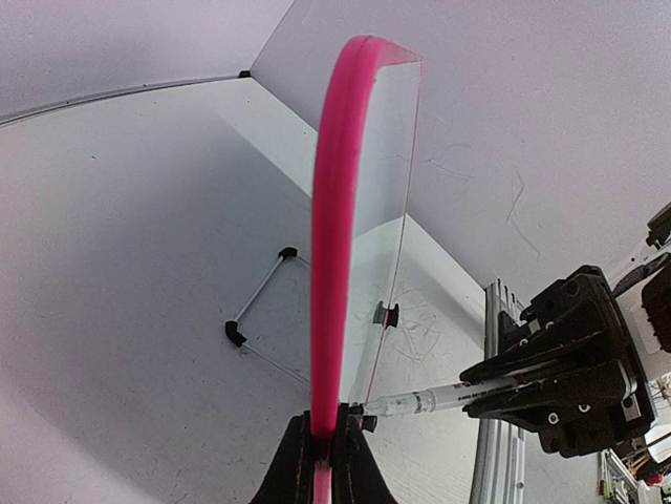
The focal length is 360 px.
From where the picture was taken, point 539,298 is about 190 millimeters away.
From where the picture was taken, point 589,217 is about 605 millimeters away.
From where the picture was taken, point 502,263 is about 723 millimeters away.
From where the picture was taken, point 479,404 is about 129 millimeters away.
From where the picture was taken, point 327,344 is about 63 millimeters away.
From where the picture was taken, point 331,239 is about 52 millimeters away.
